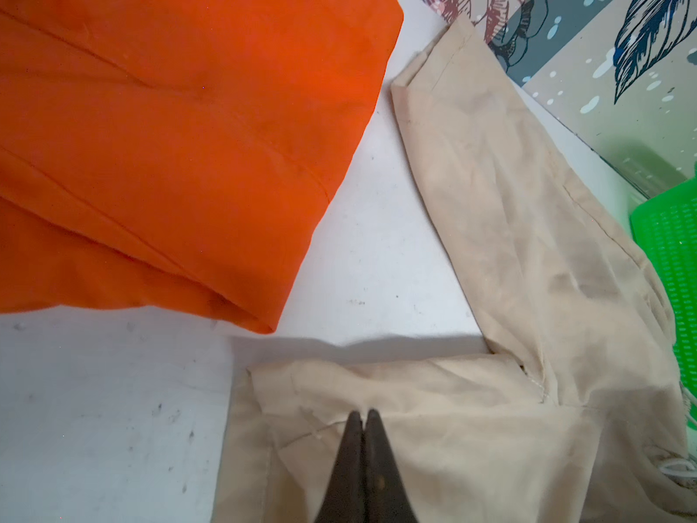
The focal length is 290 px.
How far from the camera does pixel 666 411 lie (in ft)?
0.92

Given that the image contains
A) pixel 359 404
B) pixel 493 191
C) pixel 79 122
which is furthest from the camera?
pixel 493 191

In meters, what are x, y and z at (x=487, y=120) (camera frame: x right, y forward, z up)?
(0.156, 0.318, 0.147)

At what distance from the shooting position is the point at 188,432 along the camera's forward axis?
14.2 centimetres

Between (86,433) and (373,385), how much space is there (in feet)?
0.43

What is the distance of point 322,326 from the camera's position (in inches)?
7.19

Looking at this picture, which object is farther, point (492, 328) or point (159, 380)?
point (492, 328)

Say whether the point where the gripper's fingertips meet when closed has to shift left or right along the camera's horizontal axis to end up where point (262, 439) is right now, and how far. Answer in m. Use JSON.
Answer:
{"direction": "left", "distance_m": 0.047}

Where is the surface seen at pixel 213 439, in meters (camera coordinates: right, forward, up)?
(-0.065, 0.146, -0.080)

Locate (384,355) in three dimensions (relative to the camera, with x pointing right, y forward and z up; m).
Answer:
(0.024, 0.197, -0.059)

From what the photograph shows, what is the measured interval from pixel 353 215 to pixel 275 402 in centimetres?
12.2

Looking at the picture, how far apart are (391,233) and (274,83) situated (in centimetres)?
12.2

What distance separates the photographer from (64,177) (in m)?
0.11

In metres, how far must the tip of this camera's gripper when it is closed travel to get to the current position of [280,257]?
0.08

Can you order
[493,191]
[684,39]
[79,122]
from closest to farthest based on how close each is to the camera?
[79,122] → [493,191] → [684,39]

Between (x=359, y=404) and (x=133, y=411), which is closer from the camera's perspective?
(x=133, y=411)

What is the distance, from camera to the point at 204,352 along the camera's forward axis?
15.2 cm

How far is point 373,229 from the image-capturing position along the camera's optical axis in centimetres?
21.7

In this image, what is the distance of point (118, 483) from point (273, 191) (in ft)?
0.44

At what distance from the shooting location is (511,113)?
350mm

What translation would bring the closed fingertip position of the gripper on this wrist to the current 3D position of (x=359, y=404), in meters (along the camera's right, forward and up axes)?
(0.003, 0.074, -0.027)

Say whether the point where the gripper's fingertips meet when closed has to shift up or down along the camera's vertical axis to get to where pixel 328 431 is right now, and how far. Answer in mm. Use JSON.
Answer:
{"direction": "down", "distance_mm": 36}

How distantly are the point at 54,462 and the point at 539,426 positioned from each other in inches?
12.16

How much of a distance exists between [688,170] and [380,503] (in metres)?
0.80

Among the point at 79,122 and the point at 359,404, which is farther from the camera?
the point at 359,404

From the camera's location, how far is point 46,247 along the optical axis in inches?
4.50

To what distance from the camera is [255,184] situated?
141 mm
